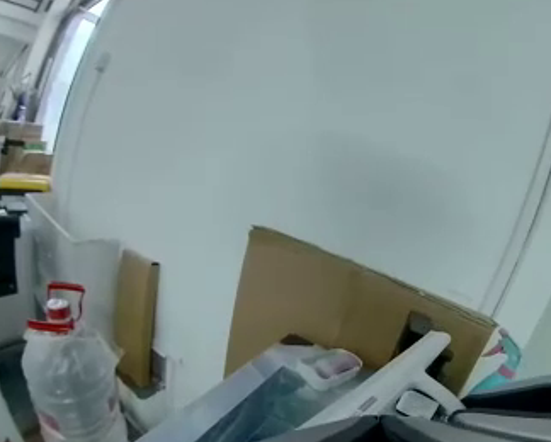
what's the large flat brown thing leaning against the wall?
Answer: a piece of cardboard
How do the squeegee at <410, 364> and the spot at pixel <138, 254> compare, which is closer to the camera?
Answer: The squeegee at <410, 364>
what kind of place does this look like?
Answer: a cluttered indoor room, maybe a workspace
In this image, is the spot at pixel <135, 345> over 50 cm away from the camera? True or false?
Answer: True
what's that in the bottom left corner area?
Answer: it's a big clear plastic jug with a red cap and handle.
